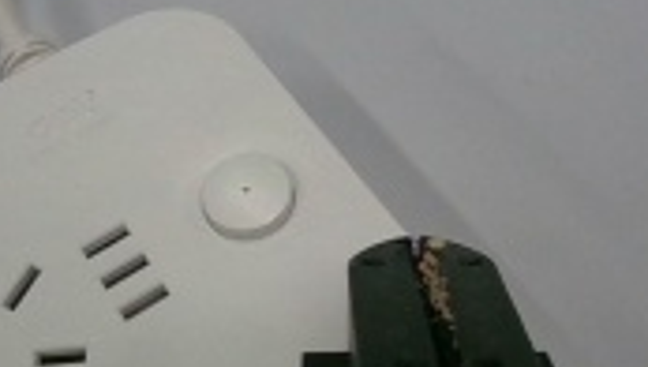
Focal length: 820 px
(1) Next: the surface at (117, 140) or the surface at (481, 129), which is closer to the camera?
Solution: The surface at (117, 140).
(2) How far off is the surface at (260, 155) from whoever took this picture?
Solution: Around 13.0 cm.
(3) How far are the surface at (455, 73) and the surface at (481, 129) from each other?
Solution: Around 1.6 cm.
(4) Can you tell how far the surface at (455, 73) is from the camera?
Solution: Around 17.8 cm.
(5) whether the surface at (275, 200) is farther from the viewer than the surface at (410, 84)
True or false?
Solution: False.
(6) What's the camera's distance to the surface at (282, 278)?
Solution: Around 11.9 cm.
